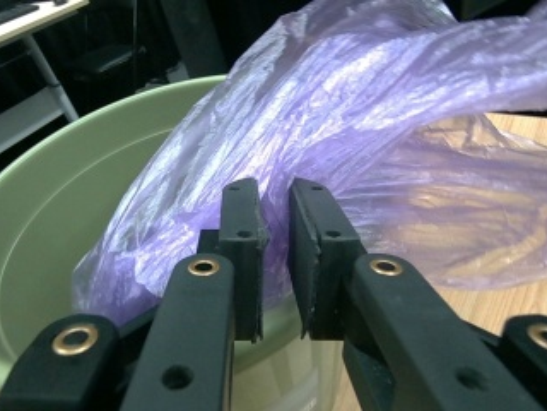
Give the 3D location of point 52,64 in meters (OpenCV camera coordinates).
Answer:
(-1.173, -0.749, 1.866)

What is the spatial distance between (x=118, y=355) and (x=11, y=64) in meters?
2.255

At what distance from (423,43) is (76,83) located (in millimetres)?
2231

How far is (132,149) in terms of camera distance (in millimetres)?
268

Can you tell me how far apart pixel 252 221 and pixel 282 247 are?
0.027 metres

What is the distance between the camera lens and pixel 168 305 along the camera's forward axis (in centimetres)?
6.3

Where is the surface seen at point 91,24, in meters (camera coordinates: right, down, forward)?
(-1.020, -1.012, 1.991)

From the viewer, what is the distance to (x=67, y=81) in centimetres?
191.4

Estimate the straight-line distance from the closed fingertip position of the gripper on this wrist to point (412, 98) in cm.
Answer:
6.6

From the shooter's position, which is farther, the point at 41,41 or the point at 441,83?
the point at 41,41

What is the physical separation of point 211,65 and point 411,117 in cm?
148.0

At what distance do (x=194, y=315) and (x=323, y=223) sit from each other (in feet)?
0.131

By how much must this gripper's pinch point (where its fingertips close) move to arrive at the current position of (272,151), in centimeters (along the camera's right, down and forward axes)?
(-0.1, -2.7, 2.4)

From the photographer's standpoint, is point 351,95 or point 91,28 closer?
point 351,95

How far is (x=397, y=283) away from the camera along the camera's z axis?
7.3 cm

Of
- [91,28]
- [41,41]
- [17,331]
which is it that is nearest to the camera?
[17,331]

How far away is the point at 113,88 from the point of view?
2101mm

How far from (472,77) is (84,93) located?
2.268 m

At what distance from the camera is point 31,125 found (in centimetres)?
177.5

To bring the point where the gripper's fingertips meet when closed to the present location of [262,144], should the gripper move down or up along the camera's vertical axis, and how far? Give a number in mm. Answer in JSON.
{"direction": "up", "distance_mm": 31}

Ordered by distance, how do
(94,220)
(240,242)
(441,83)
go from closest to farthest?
(240,242)
(441,83)
(94,220)

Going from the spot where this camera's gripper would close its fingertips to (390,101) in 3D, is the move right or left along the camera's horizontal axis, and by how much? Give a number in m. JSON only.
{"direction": "right", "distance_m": 0.040}

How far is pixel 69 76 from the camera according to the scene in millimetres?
1908

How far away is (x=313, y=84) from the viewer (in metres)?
0.146

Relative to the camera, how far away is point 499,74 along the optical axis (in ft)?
0.442

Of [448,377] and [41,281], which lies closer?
[448,377]

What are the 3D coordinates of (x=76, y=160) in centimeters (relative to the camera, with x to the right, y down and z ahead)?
(-13.6, -3.1, 24.5)
